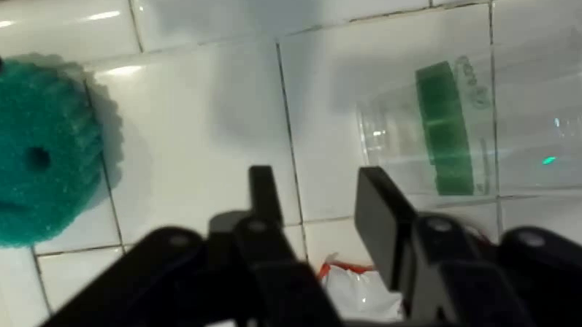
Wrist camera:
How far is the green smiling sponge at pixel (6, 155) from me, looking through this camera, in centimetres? Its depth is about 26.3 centimetres.
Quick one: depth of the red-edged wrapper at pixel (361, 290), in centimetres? It's roughly 32.9 centimetres from the lens.
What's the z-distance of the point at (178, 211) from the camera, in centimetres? It's about 31.9 centimetres away.
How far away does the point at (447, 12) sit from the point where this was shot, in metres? Looks like 0.290 metres.
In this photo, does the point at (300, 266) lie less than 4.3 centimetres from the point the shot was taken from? Nope
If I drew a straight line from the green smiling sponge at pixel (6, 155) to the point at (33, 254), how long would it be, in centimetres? 8.9 centimetres or so.
